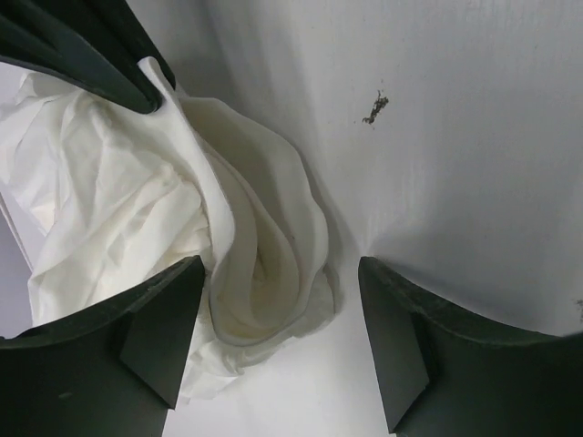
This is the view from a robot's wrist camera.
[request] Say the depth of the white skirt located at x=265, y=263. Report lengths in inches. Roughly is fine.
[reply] Around 7 inches
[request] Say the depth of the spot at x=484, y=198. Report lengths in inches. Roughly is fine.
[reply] Around 5 inches
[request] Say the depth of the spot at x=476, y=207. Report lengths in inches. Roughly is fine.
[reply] Around 5 inches
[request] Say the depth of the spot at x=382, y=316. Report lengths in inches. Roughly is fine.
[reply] Around 4 inches
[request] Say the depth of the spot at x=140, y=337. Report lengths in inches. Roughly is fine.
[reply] Around 3 inches
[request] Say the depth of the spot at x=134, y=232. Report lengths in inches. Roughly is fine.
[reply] Around 6 inches
